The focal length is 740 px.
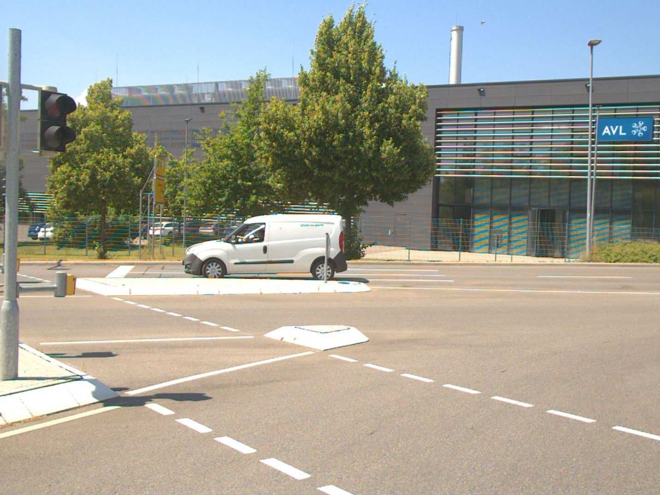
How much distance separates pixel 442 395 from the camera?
7.71 m

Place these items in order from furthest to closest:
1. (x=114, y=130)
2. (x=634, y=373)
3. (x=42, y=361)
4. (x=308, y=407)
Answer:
(x=114, y=130)
(x=634, y=373)
(x=42, y=361)
(x=308, y=407)

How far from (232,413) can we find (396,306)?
9466 mm

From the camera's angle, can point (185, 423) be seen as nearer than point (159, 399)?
Yes

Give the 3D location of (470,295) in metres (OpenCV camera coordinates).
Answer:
(3.52, 1.15, 18.57)

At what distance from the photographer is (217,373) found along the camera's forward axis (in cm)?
865

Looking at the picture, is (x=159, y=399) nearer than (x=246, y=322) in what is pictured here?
Yes

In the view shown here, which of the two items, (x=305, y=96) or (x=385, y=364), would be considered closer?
(x=385, y=364)

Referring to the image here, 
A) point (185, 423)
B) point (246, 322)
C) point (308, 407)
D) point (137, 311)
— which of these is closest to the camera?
point (185, 423)

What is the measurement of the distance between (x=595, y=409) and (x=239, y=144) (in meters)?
34.9

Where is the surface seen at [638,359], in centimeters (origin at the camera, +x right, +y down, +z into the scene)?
(431, 149, 1023)

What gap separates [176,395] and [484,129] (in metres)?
48.1

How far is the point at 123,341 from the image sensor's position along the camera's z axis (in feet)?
35.9

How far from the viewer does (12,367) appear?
7066 mm

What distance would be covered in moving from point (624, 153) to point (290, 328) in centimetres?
4352

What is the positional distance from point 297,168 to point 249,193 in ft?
34.7

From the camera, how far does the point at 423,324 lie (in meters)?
13.4

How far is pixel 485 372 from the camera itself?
9.07m

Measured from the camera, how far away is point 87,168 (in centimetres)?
3231

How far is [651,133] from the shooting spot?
47.8 metres

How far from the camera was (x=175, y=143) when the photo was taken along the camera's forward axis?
7134 cm

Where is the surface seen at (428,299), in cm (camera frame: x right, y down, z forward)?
(234, 118, 1750)

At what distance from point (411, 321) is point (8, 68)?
8.56 m
